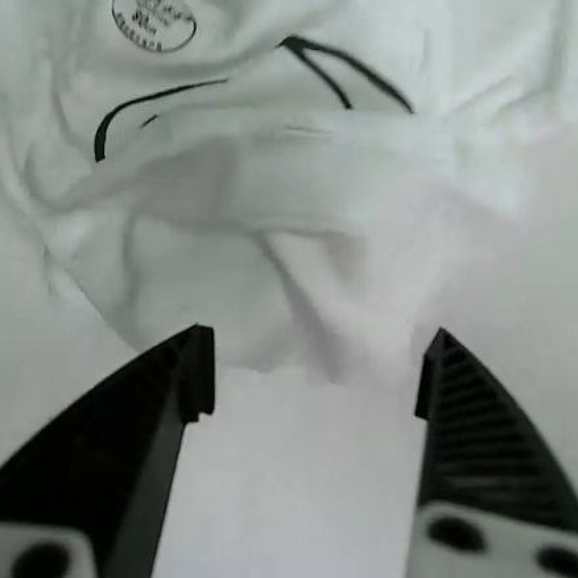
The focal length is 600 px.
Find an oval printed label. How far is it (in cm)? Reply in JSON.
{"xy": [152, 19], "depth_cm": 18.7}
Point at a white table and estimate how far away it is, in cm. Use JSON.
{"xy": [558, 341], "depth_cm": 16.9}
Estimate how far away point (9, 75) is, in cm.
20.8
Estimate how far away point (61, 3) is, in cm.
20.0
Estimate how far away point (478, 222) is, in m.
0.17
